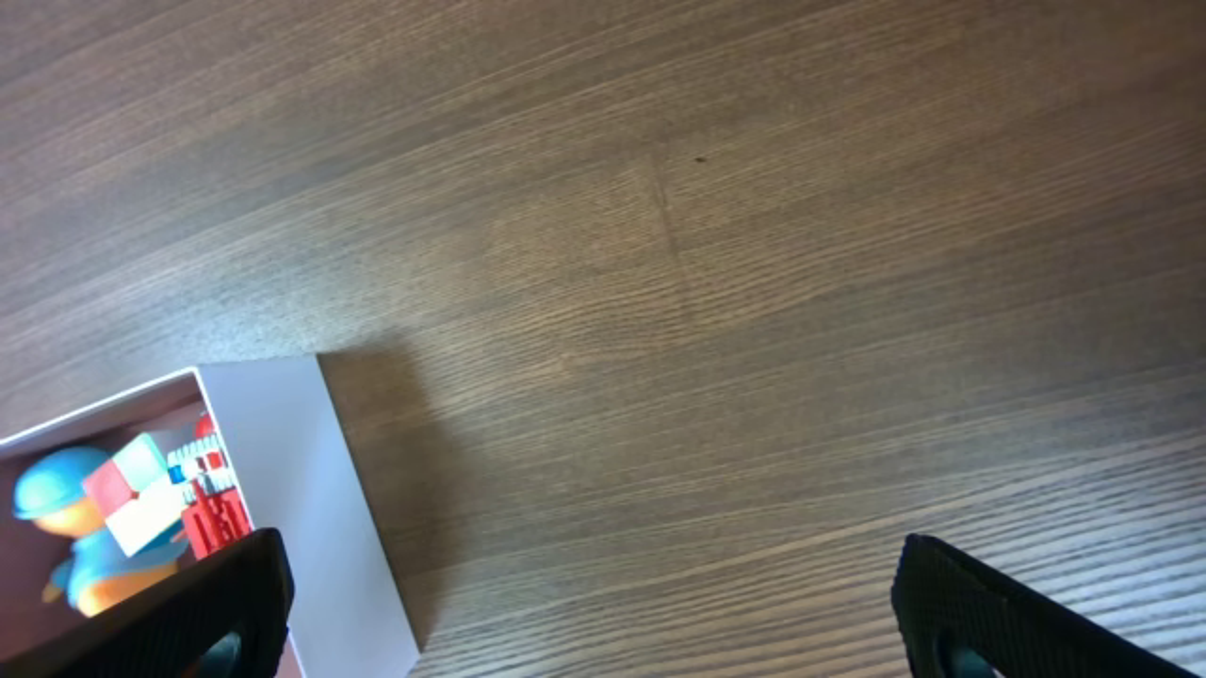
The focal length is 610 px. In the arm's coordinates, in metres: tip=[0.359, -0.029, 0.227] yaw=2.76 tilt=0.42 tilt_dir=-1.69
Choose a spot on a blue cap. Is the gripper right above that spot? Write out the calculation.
Blue cap: pixel (48, 492)
Going straight down, the gripper lands at: (650, 392)
Error right in the image ≈ -0.326 m
Error up in the image ≈ -0.058 m
Image right, in the arm's axes = (cos(yaw), sin(yaw)) = (cos(2.76), sin(2.76)) = (-0.928, 0.372)
Image up, in the arm's axes = (-sin(yaw), cos(yaw)) = (-0.372, -0.928)
Move = error right × image right + error up × image up = -0.326 × (-0.928, 0.372) + (-0.058) × (-0.372, -0.928) = (0.324, -0.067) m
Target = tip + move = (0.359, -0.029) + (0.324, -0.067) = (0.683, -0.096) m
Length of the move = √(0.324² + (-0.067)²) = 0.331 m
Lined up (within 0.02 m)? 0.331 ≥ 0.02, so no
